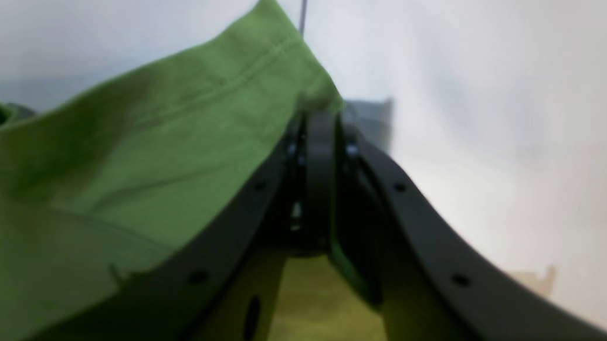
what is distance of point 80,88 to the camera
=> 128 millimeters.
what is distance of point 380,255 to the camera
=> 81 millimeters.
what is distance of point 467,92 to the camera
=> 108 millimeters.
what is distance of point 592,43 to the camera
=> 98 millimeters.
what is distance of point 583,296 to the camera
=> 121 millimeters.
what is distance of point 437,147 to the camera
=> 114 millimeters.
